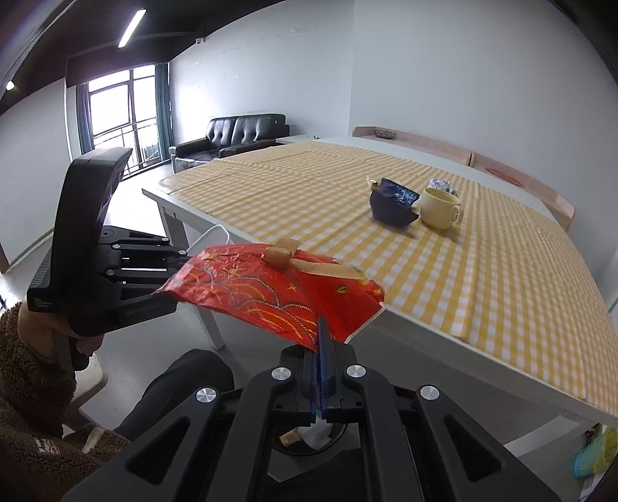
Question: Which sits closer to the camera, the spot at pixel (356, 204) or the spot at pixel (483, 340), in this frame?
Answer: the spot at pixel (483, 340)

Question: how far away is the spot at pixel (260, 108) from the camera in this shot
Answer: 2503 millimeters

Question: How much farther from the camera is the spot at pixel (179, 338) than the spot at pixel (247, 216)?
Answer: 649 millimeters

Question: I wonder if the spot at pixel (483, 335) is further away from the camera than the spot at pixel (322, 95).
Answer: no

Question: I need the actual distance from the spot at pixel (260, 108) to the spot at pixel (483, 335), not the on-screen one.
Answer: 3215 millimeters

